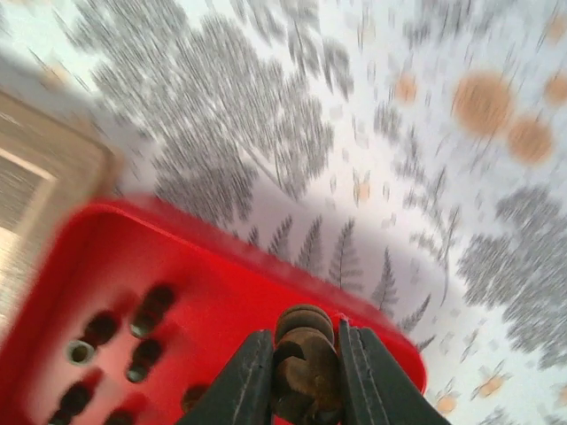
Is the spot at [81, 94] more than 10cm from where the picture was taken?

Yes

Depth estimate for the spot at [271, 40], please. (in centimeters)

Roughly 21.5cm

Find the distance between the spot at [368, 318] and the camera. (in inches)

Roughly 7.6in

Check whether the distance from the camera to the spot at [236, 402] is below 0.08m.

Yes

